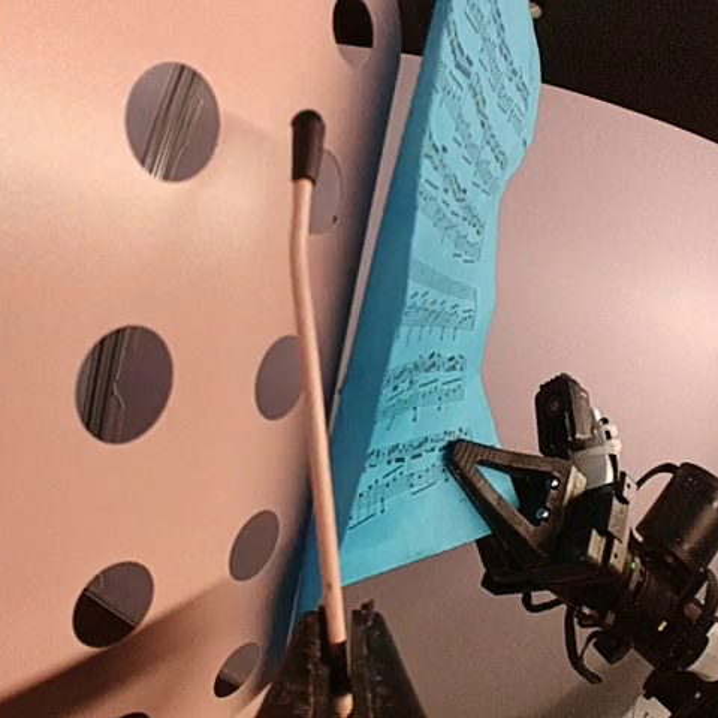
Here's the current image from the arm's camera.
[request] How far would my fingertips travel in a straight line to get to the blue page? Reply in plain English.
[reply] Around 14.0 cm to the blue page.
